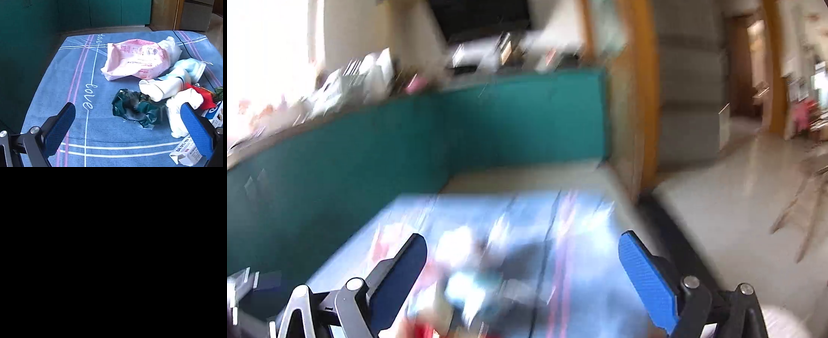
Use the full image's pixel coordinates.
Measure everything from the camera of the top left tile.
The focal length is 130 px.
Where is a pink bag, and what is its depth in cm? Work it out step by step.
Location: (137, 60)
Opposite edges: (106, 60), (170, 59)
Span in the image = √((170 − 106)² + (60 − 59)²) = 64 px
Physical span ≈ 13.5 cm
Depth = focal length × physical span / span in the image = 130 × 13.5 / 64 = 27.4 cm
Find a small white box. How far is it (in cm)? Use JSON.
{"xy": [185, 151], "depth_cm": 13.5}
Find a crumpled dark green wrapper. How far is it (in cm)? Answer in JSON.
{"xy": [134, 110], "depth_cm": 19.0}
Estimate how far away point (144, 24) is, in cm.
185.7
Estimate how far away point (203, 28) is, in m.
1.888
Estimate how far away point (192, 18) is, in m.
1.729
